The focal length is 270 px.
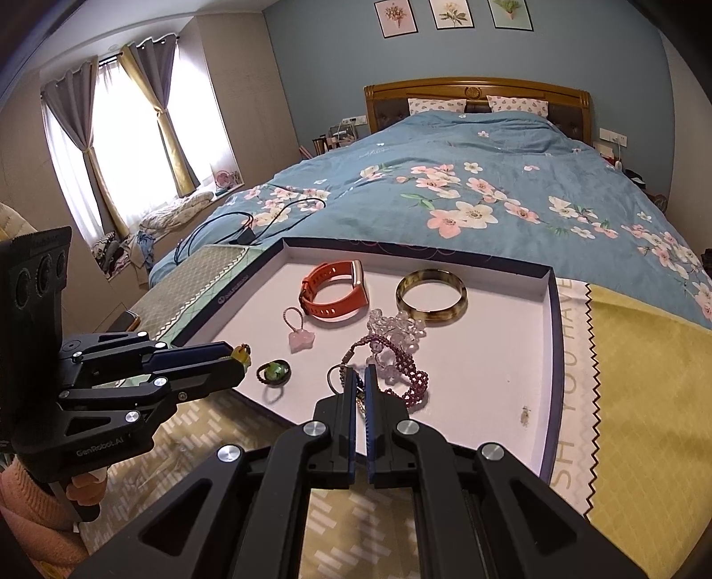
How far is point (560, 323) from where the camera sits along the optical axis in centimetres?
15.0

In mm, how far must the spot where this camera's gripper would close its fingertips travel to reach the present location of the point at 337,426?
45

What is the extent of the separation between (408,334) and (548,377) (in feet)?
0.350

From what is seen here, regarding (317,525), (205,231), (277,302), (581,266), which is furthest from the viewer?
(205,231)

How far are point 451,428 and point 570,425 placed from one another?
8.4 cm

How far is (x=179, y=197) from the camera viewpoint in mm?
1974

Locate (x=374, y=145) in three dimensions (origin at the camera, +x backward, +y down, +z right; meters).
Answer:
(-1.298, -0.886, 0.089)

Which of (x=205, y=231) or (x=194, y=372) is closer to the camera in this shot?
(x=194, y=372)

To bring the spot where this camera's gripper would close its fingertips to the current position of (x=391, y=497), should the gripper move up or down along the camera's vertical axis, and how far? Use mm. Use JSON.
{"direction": "down", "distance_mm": 69}

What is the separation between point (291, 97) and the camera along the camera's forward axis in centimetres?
215.8

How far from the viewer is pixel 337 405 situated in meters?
0.096

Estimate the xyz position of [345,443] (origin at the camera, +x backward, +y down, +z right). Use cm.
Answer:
(-7.6, 4.1, -0.4)

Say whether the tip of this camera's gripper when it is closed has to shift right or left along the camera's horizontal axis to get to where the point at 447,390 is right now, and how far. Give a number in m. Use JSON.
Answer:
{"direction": "right", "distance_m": 0.058}

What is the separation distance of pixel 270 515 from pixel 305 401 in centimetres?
14.1

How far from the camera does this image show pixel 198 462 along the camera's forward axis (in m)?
0.154

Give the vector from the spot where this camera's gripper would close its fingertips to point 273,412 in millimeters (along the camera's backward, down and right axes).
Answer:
(-18, 25, -51)

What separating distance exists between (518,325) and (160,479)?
12.35 inches

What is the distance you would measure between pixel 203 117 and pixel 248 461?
2832 mm

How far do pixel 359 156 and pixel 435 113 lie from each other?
98.3 cm

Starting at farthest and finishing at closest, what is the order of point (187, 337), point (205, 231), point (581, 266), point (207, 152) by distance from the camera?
point (207, 152)
point (205, 231)
point (581, 266)
point (187, 337)

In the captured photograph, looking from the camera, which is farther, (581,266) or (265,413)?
(581,266)

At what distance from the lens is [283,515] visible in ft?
0.149

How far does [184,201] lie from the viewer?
5.962 ft

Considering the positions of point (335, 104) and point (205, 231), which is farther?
point (335, 104)

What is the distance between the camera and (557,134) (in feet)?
3.458

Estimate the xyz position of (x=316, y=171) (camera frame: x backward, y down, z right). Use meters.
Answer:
(-1.089, -0.601, -0.183)

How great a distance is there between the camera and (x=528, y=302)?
0.678ft
